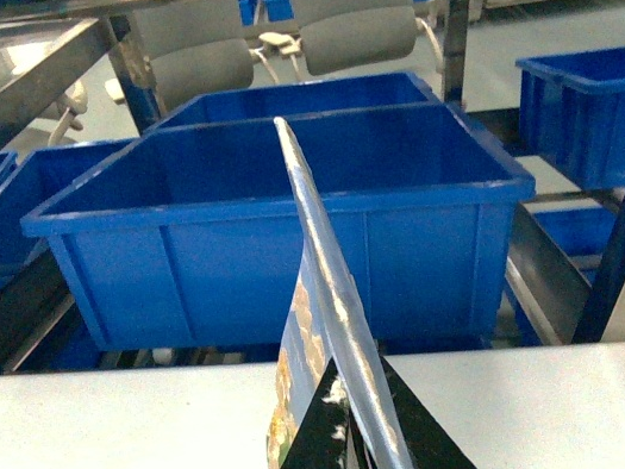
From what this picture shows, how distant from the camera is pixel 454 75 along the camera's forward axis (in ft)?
3.157

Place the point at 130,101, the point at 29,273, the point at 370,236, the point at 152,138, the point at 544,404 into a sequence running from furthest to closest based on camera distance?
the point at 130,101 > the point at 152,138 > the point at 29,273 > the point at 370,236 > the point at 544,404

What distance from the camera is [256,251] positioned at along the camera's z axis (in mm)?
451

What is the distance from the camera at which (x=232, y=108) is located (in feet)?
3.404

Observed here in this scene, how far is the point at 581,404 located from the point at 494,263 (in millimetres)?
140

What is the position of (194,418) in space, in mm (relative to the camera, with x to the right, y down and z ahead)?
(-98, 154, 391)

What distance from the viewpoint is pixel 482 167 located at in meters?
0.495

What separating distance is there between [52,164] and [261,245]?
41.20 inches

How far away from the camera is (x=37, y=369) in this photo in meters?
0.575

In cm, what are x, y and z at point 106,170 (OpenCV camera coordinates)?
(-25.2, -7.8, 59.1)

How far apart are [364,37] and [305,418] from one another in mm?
1660

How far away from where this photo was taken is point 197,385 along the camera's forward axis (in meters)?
0.415

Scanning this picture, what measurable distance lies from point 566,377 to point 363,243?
0.197 m

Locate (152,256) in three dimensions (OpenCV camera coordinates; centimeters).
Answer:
(-15.3, 2.1, 45.9)

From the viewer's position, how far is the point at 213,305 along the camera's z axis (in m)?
0.485

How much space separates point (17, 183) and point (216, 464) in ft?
3.539

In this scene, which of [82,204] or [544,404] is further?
[82,204]

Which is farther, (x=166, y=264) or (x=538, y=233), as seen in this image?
(x=538, y=233)

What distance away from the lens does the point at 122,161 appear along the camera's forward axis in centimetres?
63.5

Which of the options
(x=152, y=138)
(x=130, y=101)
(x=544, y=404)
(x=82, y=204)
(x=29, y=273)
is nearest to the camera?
(x=544, y=404)

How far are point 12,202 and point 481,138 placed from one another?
108.9 cm

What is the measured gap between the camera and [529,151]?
0.982 meters
